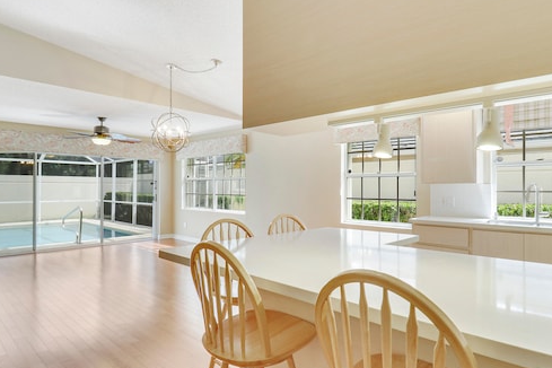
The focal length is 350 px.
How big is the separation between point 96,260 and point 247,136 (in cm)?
336

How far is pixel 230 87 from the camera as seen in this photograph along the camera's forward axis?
4.83 metres

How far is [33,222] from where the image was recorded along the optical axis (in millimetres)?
6824

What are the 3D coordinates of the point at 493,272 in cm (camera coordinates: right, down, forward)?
(88, 36, 133)

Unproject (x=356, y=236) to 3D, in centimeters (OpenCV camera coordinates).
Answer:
(56, 36, 236)

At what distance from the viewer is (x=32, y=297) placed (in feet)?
13.4

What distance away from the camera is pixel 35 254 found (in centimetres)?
658

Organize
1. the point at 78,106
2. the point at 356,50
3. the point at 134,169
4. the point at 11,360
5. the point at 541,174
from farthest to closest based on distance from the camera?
the point at 134,169 > the point at 78,106 > the point at 541,174 > the point at 11,360 > the point at 356,50

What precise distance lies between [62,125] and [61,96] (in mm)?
2350

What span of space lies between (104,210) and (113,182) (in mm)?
660

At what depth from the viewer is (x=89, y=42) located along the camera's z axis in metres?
4.12

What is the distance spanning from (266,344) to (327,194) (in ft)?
12.6

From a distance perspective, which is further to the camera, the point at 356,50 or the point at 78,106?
the point at 78,106

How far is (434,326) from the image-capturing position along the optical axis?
0.83m

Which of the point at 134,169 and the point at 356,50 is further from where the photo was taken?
the point at 134,169

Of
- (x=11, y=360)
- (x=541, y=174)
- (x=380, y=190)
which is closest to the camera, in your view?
(x=11, y=360)

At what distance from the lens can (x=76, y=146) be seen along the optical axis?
279 inches

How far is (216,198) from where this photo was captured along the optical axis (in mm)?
7506

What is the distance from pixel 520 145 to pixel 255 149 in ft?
13.5

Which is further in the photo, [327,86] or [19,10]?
[19,10]

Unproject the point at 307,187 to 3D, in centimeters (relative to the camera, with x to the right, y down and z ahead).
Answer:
(50, 6, 530)

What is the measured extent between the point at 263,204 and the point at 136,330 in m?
3.31

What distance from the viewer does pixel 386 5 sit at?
4.36 ft
